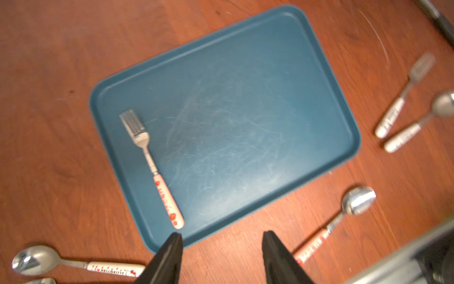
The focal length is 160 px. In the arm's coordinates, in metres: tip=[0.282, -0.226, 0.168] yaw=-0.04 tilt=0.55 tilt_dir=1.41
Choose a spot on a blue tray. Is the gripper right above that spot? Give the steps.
Blue tray: at (238, 104)
Going straight down, the gripper lands at: (216, 187)
Offset right in the picture ≈ 0.036 m
Offset up in the picture ≈ 0.128 m
Picture right, in the arm's axes = (cos(yaw), sin(yaw)) = (cos(-0.04), sin(-0.04)) = (0.999, -0.040)
Picture up, in the arm's axes = (-sin(yaw), cos(yaw)) = (0.040, 0.999)
Move = offset right × picture right + offset up × picture up = 0.036 × (0.999, -0.040) + 0.128 × (0.040, 0.999) = (0.041, 0.126) m
Goal = tip + move = (0.282, -0.226) + (0.041, 0.126) = (0.323, -0.100) m
Distance to move = √(0.041² + 0.126²) = 0.133 m
Lined up (within 0.02 m)? 0.133 ≥ 0.02, so no
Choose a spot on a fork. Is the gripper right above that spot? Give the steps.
Fork: at (134, 127)
Going straight down, the gripper lands at: (216, 187)
Offset right in the picture ≈ -0.127 m
Offset up in the picture ≈ 0.088 m
Picture right, in the arm's axes = (cos(yaw), sin(yaw)) = (cos(-0.04), sin(-0.04)) = (0.999, -0.040)
Picture up, in the arm's axes = (-sin(yaw), cos(yaw)) = (0.040, 0.999)
Move = offset right × picture right + offset up × picture up = -0.127 × (0.999, -0.040) + 0.088 × (0.040, 0.999) = (-0.123, 0.093) m
Goal = tip + move = (0.282, -0.226) + (-0.123, 0.093) = (0.159, -0.133) m
Distance to move = √((-0.123)² + 0.093²) = 0.154 m
Lined up (within 0.02 m)? 0.154 ≥ 0.02, so no
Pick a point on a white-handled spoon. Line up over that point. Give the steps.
White-handled spoon: at (38, 258)
Going straight down, the gripper lands at: (216, 187)
Offset right in the picture ≈ -0.252 m
Offset up in the picture ≈ -0.088 m
Picture right, in the arm's axes = (cos(yaw), sin(yaw)) = (cos(-0.04), sin(-0.04)) = (0.999, -0.040)
Picture up, in the arm's axes = (-sin(yaw), cos(yaw)) = (0.040, 0.999)
Move = offset right × picture right + offset up × picture up = -0.252 × (0.999, -0.040) + (-0.088) × (0.040, 0.999) = (-0.255, -0.078) m
Goal = tip + move = (0.282, -0.226) + (-0.255, -0.078) = (0.027, -0.304) m
Distance to move = √((-0.255)² + (-0.078)²) = 0.267 m
Lined up before moving (within 0.02 m)? 0.267 ≥ 0.02, so no
